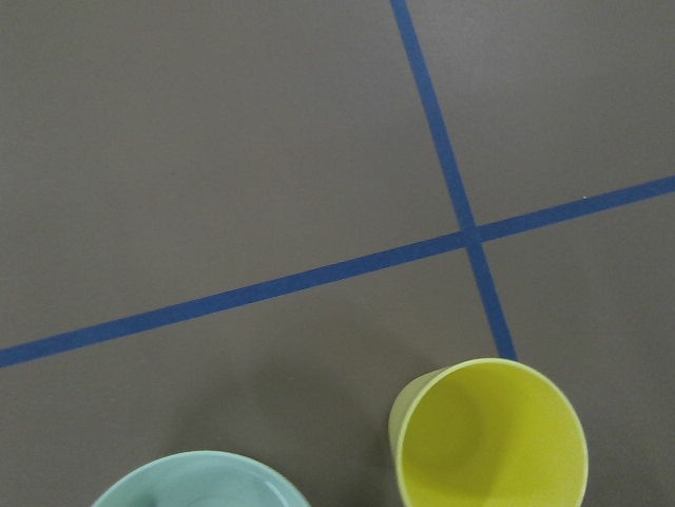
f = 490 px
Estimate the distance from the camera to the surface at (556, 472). It's about 23 centimeters away.
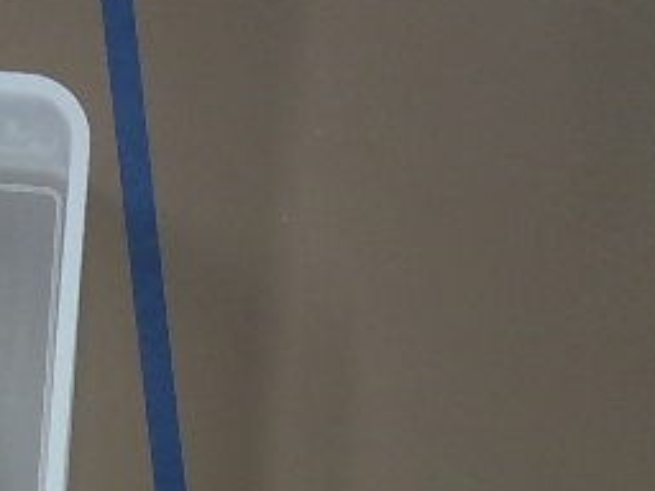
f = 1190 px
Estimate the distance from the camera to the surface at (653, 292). It's about 39 centimeters away.
